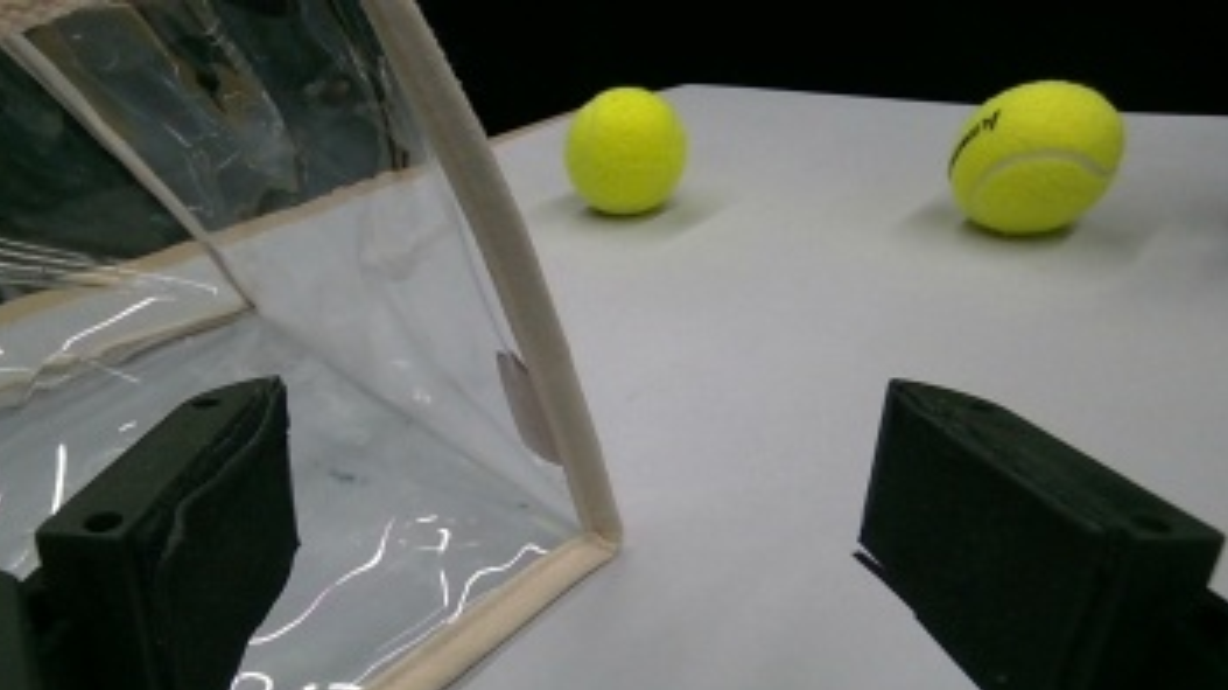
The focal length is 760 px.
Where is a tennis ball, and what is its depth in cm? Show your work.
Pixel: (1040, 141)
Edge pixels: (1037, 82), (1037, 232)
Span in the image = 232 - 82 = 150 px
Real span ≈ 6.5 cm
Depth = focal length * real span / span in the image = 760 * 6.5 / 150 = 32.9 cm
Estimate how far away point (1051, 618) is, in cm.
7.1
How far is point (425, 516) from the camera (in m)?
0.226
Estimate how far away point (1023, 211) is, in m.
0.340
